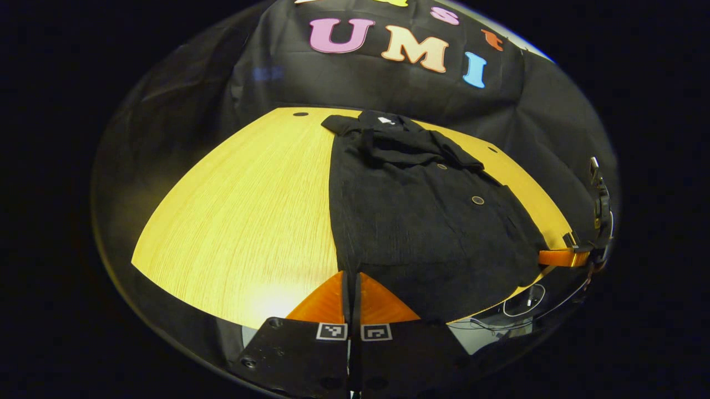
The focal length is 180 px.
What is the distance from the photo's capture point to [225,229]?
15.4 centimetres

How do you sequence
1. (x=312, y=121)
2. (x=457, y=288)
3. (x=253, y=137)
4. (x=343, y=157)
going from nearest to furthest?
1. (x=457, y=288)
2. (x=343, y=157)
3. (x=253, y=137)
4. (x=312, y=121)

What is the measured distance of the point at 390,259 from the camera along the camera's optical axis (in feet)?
0.533

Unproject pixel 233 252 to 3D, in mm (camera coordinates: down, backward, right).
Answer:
(57, -136, -120)

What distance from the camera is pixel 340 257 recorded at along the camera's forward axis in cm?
15.6

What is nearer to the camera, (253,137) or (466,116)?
(253,137)

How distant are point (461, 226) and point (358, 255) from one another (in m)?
0.145

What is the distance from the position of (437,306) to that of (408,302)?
0.103 feet

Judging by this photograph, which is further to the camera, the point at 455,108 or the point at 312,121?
the point at 455,108

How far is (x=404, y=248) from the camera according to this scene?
17.3cm

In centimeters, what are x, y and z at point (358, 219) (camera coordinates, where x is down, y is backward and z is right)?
(2.3, -19.6, 0.4)

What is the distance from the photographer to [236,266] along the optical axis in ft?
0.417

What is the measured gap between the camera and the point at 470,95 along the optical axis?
1.920ft

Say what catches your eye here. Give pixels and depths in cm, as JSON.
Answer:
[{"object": "black buttoned garment", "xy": [421, 221], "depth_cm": 20.3}, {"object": "yellow wooden table", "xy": [238, 211], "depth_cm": 17.5}]

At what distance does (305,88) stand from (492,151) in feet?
2.954

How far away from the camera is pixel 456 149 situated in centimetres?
31.1

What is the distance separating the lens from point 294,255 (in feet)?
0.493

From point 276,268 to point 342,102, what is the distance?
83.5 cm
